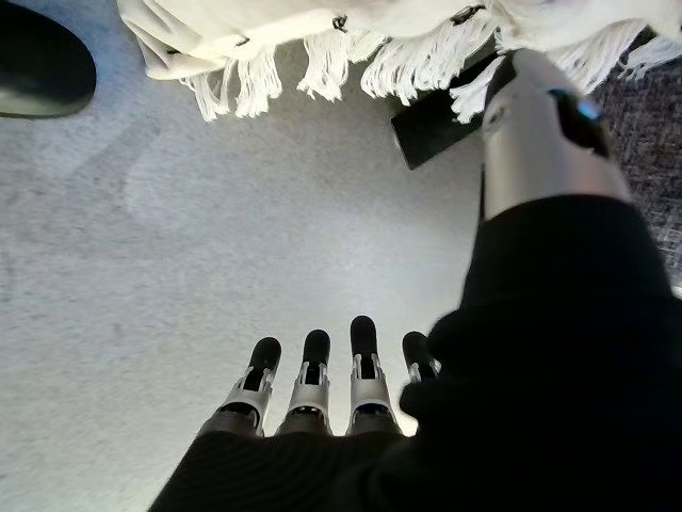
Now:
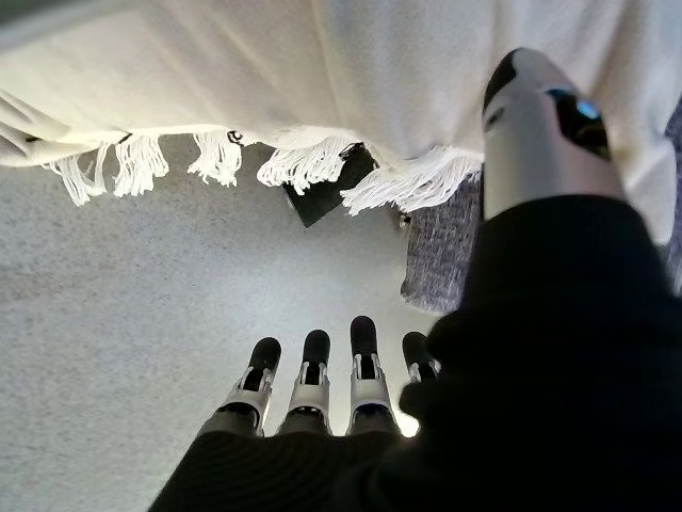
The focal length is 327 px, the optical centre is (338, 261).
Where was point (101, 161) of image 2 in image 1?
[226, 80]
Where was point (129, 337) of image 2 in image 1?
[240, 250]
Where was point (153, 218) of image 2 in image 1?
[266, 142]
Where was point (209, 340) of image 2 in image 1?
[305, 268]
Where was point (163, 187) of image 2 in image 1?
[277, 112]
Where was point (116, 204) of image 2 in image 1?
[237, 124]
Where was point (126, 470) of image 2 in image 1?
[230, 363]
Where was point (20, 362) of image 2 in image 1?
[159, 252]
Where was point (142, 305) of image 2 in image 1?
[252, 223]
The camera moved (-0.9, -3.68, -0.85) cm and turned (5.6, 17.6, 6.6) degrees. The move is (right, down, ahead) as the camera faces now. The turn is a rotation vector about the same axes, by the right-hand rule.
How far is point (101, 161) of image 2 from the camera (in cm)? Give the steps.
Match in image 1: (226, 80)
Lens distortion: small
Corrected for the turn = (226, 80) rotated by (-5.6, -17.6, -6.6) degrees = (83, 113)
Shift in y = 113 − 161 = -48 px
Pixels from centre = 113 − 261 = -148 px
Depth = (focal length × move down − pixels from centre × move ahead) / shift = (327 × (-3.68) − (-148) × (-0.85)) / (-48) = (-1203.36 − 125.8) / (-48) = -1329.16 / (-48) = 27.7 cm
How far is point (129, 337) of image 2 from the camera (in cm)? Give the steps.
Match in image 1: (240, 250)
Lens distortion: small
Corrected for the turn = (240, 250) rotated by (-5.6, -17.6, -6.6) degrees = (116, 303)
Shift in y = 303 − 337 = -34 px
Pixels from centre = 303 − 261 = 42 px
Depth = (focal length × move down − pixels from centre × move ahead) / shift = (327 × (-3.68) − 42 × (-0.85)) / (-34) = (-1203.36 − (-35.7)) / (-34) = -1167.66 / (-34) = 34.3 cm
